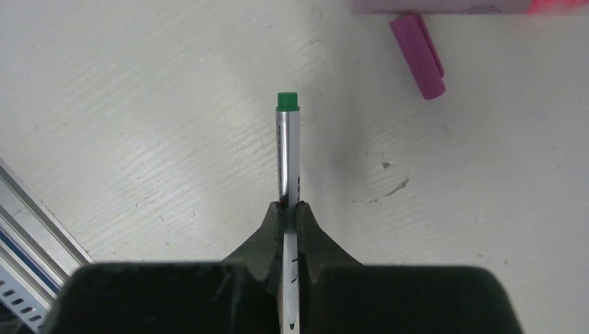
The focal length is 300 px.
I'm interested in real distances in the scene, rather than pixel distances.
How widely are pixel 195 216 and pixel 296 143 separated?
10.9cm

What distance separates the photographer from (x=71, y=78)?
177 mm

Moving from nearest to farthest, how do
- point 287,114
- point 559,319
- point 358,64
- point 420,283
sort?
point 420,283, point 287,114, point 358,64, point 559,319

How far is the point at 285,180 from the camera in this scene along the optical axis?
135 mm

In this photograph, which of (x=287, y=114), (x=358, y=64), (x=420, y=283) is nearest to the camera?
(x=420, y=283)

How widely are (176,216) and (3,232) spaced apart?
0.490 feet

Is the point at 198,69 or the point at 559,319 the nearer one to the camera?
the point at 198,69

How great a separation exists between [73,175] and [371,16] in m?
0.21

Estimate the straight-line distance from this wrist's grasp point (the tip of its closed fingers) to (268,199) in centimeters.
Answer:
4.5

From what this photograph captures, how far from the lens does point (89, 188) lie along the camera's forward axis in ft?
0.68

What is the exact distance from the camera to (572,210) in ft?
0.55

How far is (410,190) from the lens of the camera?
176mm

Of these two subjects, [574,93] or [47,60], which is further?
[47,60]

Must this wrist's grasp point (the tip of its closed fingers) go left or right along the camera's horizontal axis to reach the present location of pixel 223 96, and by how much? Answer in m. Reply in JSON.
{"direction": "left", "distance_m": 0.039}

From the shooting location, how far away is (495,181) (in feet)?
0.55

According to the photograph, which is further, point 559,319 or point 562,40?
point 559,319

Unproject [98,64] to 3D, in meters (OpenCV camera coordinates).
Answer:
(-0.114, -0.061, 0.172)

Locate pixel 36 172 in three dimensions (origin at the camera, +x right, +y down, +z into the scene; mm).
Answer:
(-182, 2, 209)

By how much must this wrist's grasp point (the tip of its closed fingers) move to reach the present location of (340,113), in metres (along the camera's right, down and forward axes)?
(0.026, -0.049, 0.015)

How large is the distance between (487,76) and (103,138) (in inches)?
8.83

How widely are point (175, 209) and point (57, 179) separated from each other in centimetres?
8.7

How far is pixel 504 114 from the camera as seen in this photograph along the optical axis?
0.15m

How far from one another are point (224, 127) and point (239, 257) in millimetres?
112

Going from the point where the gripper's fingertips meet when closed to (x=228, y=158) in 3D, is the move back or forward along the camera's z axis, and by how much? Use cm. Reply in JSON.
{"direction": "forward", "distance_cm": 3.5}

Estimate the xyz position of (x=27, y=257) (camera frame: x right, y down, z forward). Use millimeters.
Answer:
(-217, 71, 241)

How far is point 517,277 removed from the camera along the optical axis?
0.19m

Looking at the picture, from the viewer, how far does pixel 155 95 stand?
175mm
